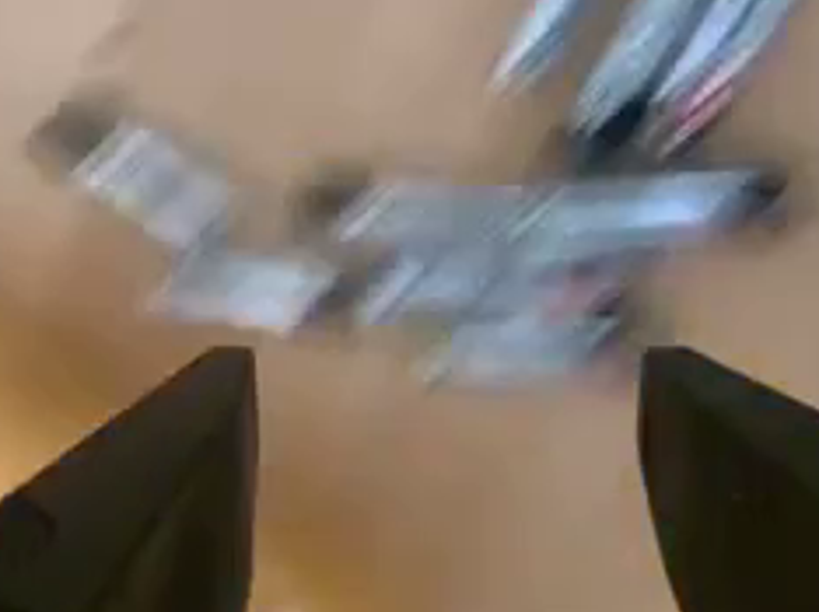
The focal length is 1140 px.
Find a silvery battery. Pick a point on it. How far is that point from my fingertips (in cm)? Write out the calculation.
Where the fingertips would meet: at (453, 409), depth ~ 11.0 cm
Silvery battery: at (124, 162), depth ~ 22.4 cm
Ahead = object depth - fingertip depth = 22.4 - 11.0 = 11.4 cm
Right of the fingertips ~ -5.4 cm
Down from the fingertips ~ -2.9 cm
Distance = sqrt(ahead**2 + right**2 + down**2) = sqrt(11.4**2 + (-5.4)**2 + (-2.9)**2) = 12.9 cm
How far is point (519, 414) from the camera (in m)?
0.220
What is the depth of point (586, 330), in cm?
21.5
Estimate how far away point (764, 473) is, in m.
0.080
